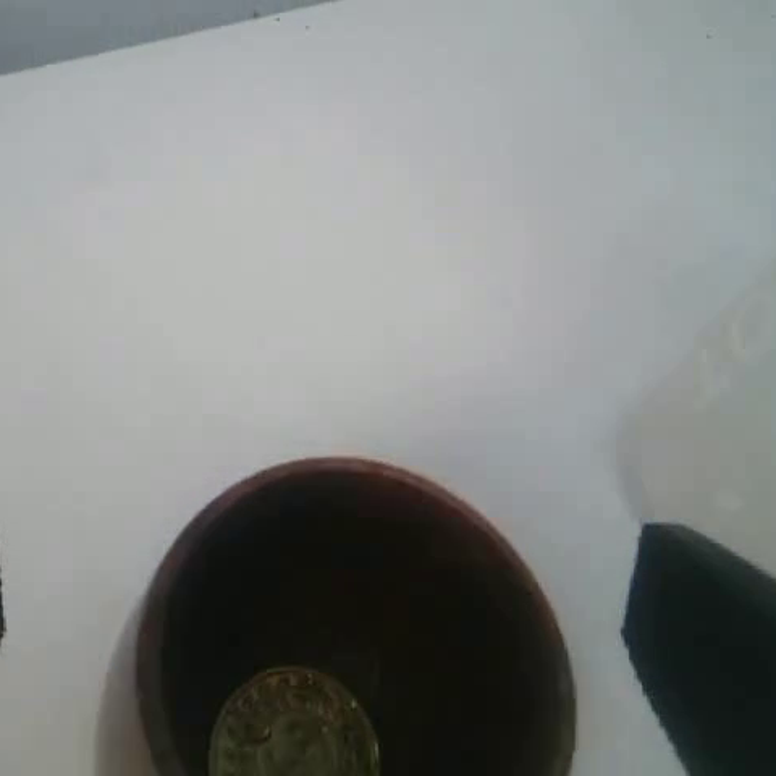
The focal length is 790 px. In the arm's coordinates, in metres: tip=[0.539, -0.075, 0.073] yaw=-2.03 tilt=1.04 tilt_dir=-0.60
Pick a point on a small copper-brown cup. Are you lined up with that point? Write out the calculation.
Small copper-brown cup: pixel (343, 566)
Going straight down, the gripper lands at: (232, 702)
Gap right in the image ≈ 0.016 m
Gap up in the image ≈ 0.018 m
Image right, in the arm's axes = (cos(yaw), sin(yaw)) = (cos(-2.03), sin(-2.03)) = (-0.443, -0.896)
Image up, in the arm's axes = (-sin(yaw), cos(yaw)) = (0.896, -0.443)
Move = gap right × image right + gap up × image up = 0.016 × (-0.443, -0.896) + 0.018 × (0.896, -0.443) = (0.009, -0.022) m
New position = tip + move = (0.539, -0.075) + (0.009, -0.022) = (0.548, -0.097) m
Distance to move = √(0.009² + (-0.022)²) = 0.024 m
Lined up (within 0.02 m)? 0.024 ≥ 0.02, so no
